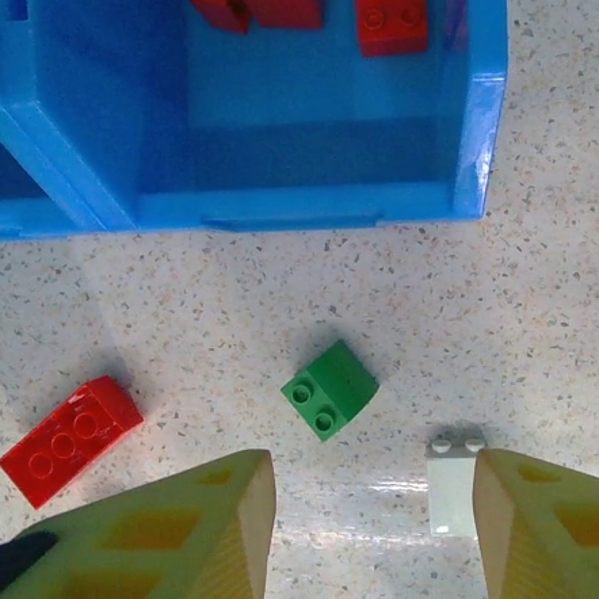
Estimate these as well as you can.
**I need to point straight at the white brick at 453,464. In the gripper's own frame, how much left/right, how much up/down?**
To center the white brick at 453,464 on the tool axis, the gripper moves 3.9 centimetres to the right and 11.6 centimetres down.

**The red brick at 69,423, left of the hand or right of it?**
Left!

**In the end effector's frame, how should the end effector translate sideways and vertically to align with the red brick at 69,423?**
The in-plane displacement from the gripper axis to the red brick at 69,423 amounts to 14.8 centimetres to the left and 10.7 centimetres down.

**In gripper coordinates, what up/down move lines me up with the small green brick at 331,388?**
The up/down move of the end effector in its own frame that lines it up with the small green brick at 331,388 is 7.9 centimetres down.

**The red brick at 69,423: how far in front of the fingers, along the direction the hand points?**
Roughly 13.3 centimetres ahead of the tips.

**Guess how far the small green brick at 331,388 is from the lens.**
I'd say 24.2 centimetres.

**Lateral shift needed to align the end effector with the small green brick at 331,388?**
Roughly 1.7 centimetres to the left for the small green brick at 331,388.

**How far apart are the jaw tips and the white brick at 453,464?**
It measures 16.9 centimetres.

